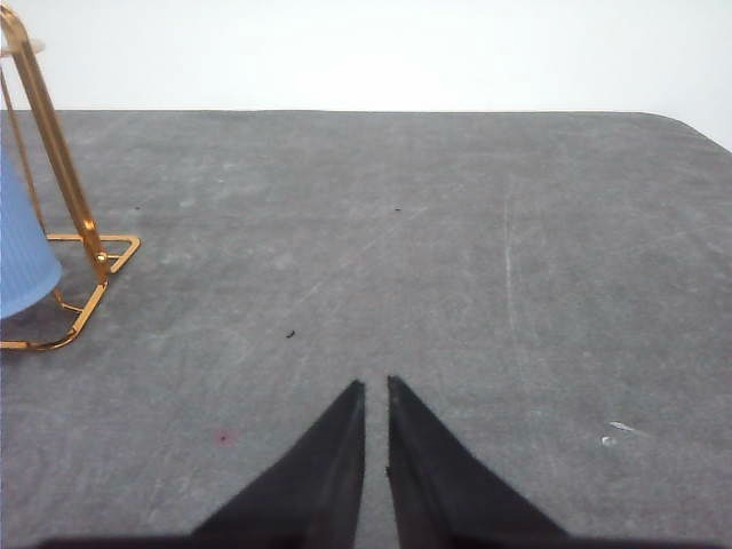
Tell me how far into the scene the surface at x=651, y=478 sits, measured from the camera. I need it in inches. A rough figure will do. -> Approximately 9in.
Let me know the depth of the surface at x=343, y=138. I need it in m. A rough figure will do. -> Approximately 0.59m.
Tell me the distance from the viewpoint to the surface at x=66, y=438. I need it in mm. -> Approximately 247mm.
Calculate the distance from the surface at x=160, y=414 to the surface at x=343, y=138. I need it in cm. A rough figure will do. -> Approximately 41cm.
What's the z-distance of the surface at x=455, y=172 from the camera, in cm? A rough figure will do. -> Approximately 52cm.
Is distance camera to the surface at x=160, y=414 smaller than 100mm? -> No.
